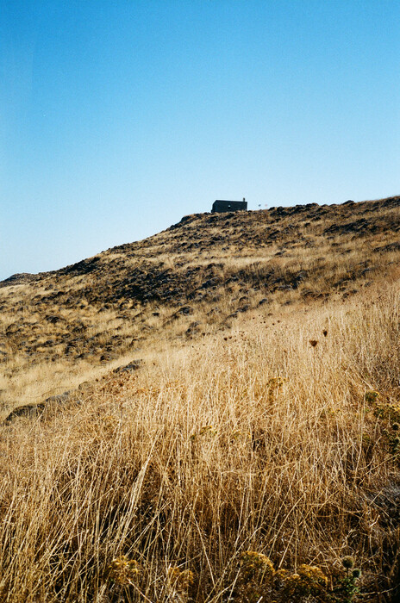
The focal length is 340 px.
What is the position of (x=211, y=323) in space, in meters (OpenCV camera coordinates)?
(0.51, 0.96, 14.62)

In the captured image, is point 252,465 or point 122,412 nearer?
point 252,465

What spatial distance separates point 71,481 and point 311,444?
1679 millimetres

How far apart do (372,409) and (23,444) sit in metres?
2.92

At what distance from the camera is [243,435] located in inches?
98.2

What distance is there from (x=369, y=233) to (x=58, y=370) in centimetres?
1773

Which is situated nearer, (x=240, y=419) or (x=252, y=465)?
(x=252, y=465)

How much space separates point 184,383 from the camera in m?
3.57

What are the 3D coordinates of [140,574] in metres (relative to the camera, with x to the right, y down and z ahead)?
(-0.29, 1.33, 1.63)

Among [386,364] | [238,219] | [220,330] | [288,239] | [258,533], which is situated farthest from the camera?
[238,219]

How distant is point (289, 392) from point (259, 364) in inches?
44.4

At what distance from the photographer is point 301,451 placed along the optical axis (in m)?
2.36

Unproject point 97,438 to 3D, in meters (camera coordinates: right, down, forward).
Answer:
(-0.83, 1.11, 2.72)

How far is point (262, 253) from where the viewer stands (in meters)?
22.9

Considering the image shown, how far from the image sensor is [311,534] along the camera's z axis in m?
1.82

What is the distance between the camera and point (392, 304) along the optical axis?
5.64 metres

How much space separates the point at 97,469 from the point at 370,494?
5.83ft

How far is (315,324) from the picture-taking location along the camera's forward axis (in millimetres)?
5930

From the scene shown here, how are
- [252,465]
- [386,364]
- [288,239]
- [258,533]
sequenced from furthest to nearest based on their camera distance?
[288,239] → [386,364] → [252,465] → [258,533]

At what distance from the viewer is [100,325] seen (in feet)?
60.0

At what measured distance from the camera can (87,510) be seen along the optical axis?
6.27ft

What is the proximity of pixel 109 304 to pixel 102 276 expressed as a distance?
5.96 m

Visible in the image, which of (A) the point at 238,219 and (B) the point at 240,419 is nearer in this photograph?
(B) the point at 240,419
